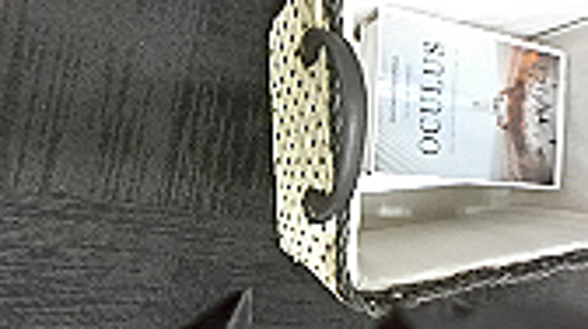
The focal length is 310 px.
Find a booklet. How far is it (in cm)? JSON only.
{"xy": [463, 82], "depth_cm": 34.6}
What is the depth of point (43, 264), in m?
0.312
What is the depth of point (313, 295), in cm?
41.2
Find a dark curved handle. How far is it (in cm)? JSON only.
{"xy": [320, 204], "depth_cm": 23.8}
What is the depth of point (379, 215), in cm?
40.9
